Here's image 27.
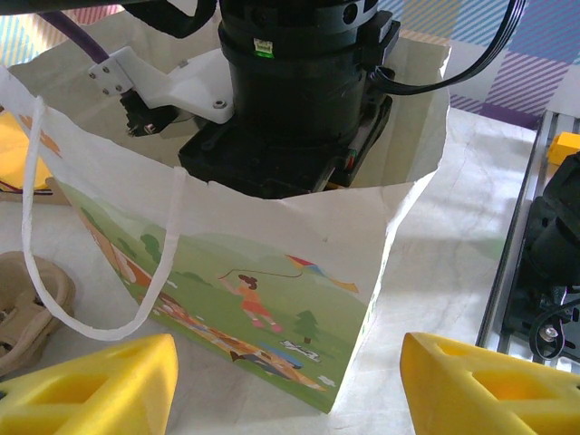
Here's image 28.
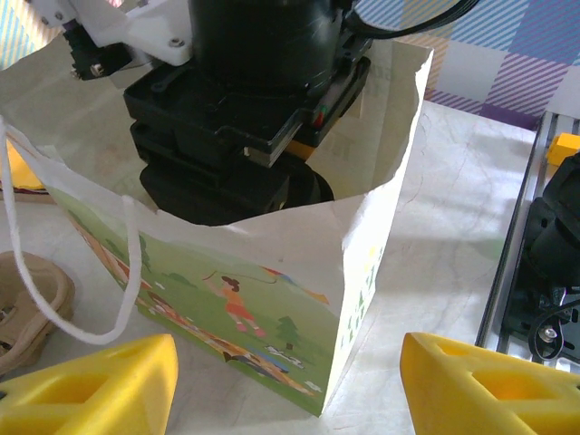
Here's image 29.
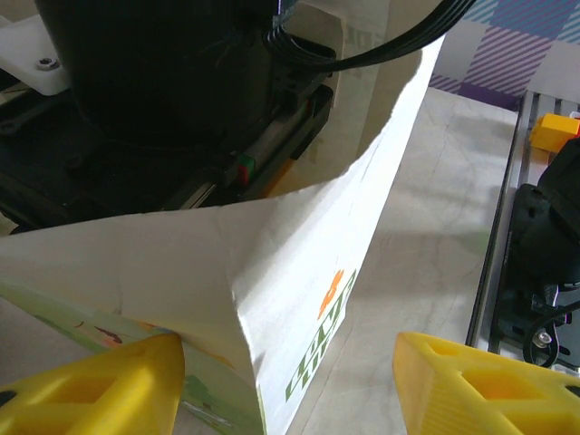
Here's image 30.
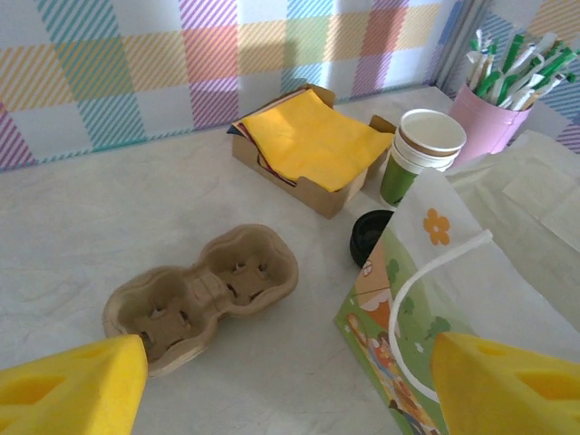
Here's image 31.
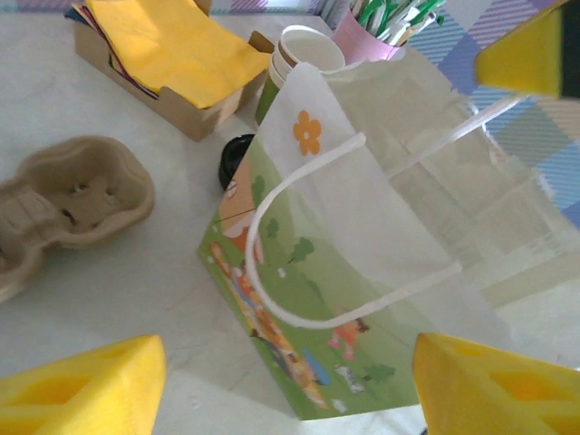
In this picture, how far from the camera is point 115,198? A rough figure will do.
0.37 m
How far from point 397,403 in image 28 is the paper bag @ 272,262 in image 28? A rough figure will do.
0.25 m
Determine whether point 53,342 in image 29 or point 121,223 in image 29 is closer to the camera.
point 121,223 in image 29
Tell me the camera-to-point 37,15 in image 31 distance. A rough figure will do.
0.48 m
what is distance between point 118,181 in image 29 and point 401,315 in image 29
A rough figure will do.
0.29 m
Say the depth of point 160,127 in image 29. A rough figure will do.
0.09 m
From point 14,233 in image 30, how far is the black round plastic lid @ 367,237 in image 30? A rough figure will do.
0.47 m
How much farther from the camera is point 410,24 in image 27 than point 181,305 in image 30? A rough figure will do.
0.18 m
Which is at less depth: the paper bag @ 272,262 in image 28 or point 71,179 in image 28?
the paper bag @ 272,262 in image 28
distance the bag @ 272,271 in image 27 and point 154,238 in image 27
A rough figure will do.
0.07 m
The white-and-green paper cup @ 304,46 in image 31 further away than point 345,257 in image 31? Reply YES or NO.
YES
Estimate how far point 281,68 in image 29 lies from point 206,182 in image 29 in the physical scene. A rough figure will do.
0.05 m
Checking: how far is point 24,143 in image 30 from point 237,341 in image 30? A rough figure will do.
0.45 m
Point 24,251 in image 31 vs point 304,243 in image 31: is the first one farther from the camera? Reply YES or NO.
YES
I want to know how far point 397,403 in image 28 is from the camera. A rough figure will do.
0.31 m
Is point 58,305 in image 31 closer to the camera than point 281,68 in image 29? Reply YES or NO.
NO
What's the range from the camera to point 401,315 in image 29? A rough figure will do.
0.32 m
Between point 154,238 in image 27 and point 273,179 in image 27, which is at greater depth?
point 154,238 in image 27
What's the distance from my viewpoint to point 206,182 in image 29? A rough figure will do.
0.09 m
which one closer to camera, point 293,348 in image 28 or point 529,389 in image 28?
point 529,389 in image 28
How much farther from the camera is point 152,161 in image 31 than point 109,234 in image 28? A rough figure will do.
0.23 m
